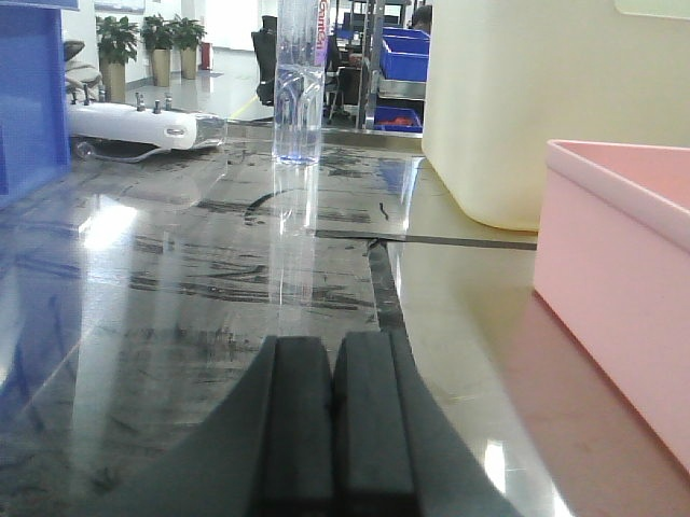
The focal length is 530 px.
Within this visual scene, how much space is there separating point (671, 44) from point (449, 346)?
0.299 m

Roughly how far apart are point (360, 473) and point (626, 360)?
241mm

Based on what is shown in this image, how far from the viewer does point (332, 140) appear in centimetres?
79.7

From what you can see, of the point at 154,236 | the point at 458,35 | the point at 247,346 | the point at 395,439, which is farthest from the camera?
the point at 458,35

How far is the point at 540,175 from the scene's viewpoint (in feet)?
1.457

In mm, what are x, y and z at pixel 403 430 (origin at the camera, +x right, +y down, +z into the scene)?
(10, 29, 78)

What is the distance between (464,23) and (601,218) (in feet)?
0.958

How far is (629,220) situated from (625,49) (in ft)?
0.698

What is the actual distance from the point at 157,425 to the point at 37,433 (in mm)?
45

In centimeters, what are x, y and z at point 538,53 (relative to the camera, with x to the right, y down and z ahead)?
(15.5, -13.8, 40.9)

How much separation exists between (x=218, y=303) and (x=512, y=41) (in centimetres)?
29.6

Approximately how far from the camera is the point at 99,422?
0.719 feet

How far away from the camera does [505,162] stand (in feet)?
1.463

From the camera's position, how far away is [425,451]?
7.3 centimetres

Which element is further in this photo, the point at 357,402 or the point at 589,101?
the point at 589,101

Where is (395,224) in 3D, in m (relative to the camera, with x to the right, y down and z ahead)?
(0.053, -0.008, 0.474)

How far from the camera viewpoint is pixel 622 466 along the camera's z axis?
0.223m

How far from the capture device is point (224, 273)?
0.357m

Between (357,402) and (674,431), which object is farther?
(674,431)

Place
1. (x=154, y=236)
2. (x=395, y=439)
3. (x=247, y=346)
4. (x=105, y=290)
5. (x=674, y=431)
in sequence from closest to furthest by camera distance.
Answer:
(x=395, y=439) < (x=674, y=431) < (x=247, y=346) < (x=105, y=290) < (x=154, y=236)

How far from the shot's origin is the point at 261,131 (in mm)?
774

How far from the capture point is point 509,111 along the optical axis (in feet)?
1.413

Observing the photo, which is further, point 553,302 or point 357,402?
point 553,302
